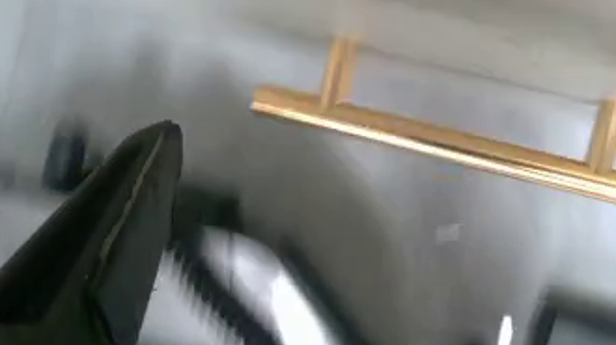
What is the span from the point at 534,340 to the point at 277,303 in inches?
13.36

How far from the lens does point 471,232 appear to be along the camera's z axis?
650mm

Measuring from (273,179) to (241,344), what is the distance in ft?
0.94

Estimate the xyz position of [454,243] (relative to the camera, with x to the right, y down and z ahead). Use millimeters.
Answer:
(161, 77, 655)

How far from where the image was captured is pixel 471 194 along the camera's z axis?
25.45 inches

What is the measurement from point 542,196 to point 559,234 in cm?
4.4

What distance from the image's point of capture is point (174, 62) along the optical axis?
2.448 ft

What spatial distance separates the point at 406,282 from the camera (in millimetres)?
669

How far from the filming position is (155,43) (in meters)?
0.75

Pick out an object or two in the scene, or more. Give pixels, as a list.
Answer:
- brass drawer handle [458,144]

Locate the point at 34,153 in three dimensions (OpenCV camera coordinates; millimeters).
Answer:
(-332, -24, 782)

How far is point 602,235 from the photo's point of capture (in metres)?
0.62

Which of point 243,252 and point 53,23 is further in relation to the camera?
point 53,23

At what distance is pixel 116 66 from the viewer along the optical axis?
2.502ft

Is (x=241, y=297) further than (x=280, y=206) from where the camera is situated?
No

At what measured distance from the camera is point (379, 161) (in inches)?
26.40

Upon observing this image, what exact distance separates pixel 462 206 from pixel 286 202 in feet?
0.64

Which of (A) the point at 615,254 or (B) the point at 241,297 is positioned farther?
(A) the point at 615,254
